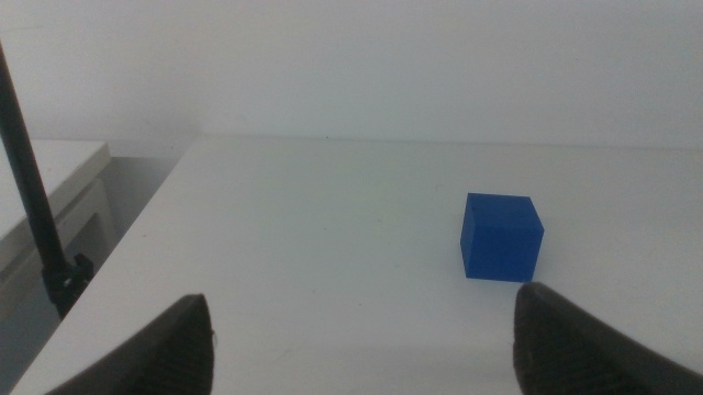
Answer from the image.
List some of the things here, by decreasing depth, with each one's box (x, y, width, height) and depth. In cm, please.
1. blue cube: [460, 193, 84, 89]; 36.8 cm
2. black metal pole: [0, 43, 67, 228]; 36.8 cm

